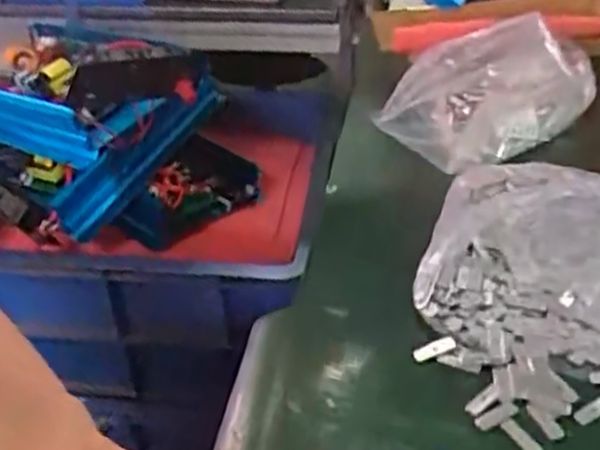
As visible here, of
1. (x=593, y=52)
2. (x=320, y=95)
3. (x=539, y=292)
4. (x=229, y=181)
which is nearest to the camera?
(x=539, y=292)

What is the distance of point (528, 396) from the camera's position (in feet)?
1.29

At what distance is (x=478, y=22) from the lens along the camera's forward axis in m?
0.58

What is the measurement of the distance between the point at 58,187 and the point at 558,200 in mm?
501

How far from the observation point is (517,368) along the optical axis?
1.349 ft

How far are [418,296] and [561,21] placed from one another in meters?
0.29

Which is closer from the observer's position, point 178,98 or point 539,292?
point 539,292

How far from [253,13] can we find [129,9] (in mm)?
150

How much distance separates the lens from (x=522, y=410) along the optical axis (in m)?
0.39

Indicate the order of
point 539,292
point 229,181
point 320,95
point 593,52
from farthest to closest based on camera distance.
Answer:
point 320,95, point 229,181, point 593,52, point 539,292

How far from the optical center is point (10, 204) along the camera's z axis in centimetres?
69.0

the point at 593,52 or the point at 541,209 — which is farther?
the point at 593,52

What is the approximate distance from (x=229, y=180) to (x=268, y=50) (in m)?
0.19

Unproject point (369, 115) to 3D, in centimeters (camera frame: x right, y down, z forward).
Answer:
(5.3, -8.4, 55.9)

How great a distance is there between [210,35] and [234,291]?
0.39 m

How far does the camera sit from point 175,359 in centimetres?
72.0

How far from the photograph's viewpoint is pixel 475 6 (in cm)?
62.2

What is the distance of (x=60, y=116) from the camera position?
0.68 m

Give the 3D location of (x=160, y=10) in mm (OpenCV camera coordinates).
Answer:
(-178, -275, 948)

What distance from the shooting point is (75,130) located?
26.70 inches

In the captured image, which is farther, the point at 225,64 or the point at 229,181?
the point at 225,64

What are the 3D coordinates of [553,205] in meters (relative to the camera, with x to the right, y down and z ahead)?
(0.159, -0.012, 0.455)

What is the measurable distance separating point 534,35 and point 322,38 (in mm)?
427
